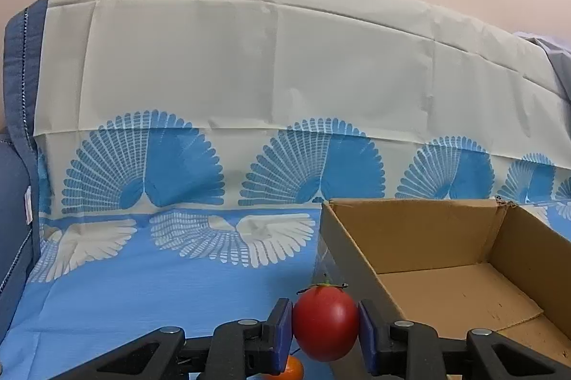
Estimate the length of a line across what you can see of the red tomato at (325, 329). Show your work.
Actual size ≈ 3.2 cm
Edges: (325, 284), (325, 361)
Size in the image = 361 - 284 = 77 px
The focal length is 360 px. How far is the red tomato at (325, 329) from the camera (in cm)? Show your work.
Distance = focal length · actual size / size in the image = 360 · 3.2 / 77 = 15.0 cm
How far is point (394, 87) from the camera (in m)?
0.641
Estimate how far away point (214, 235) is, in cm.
53.0
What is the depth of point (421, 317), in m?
0.389
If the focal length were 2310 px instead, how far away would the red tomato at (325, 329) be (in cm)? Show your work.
Distance = focal length · actual size / size in the image = 2310 · 3.2 / 77 = 96.0 cm
